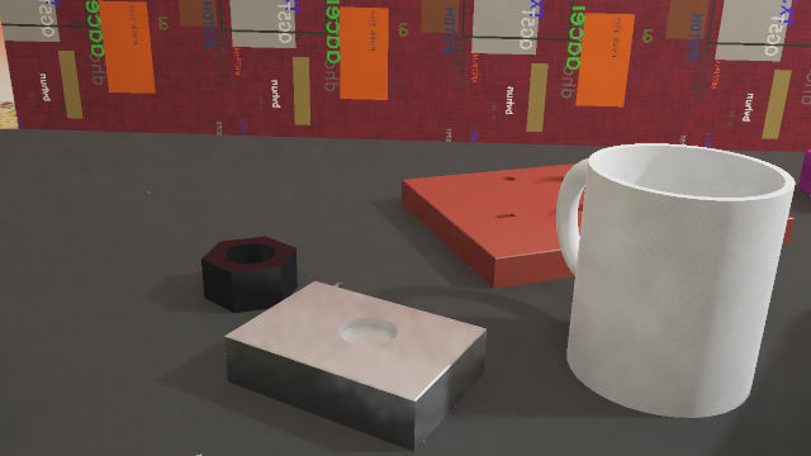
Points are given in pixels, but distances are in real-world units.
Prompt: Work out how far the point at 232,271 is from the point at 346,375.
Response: 10.1 cm

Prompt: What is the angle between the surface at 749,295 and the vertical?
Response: 0°

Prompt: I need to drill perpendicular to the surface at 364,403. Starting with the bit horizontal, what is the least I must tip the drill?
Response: 0°

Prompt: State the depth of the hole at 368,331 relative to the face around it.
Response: 0.3 cm

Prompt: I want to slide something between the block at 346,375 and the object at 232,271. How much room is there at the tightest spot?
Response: 2.2 cm

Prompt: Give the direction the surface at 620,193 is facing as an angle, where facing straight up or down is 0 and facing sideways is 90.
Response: 90°

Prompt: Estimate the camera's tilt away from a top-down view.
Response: 69°

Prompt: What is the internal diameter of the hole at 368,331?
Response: 2.2 cm

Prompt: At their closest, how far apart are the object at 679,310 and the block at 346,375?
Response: 3.6 cm

